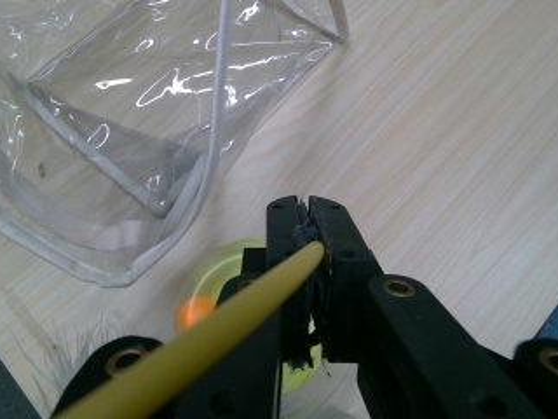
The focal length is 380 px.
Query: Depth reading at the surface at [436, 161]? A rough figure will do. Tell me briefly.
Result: The depth of the surface at [436, 161] is 33 centimeters.
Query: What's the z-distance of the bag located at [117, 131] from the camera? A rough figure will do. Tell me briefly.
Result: The camera sees the bag located at [117, 131] at a depth of 34 centimeters.
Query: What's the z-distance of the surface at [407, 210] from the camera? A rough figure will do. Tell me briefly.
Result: The distance from the camera to the surface at [407, 210] is 32 centimeters.
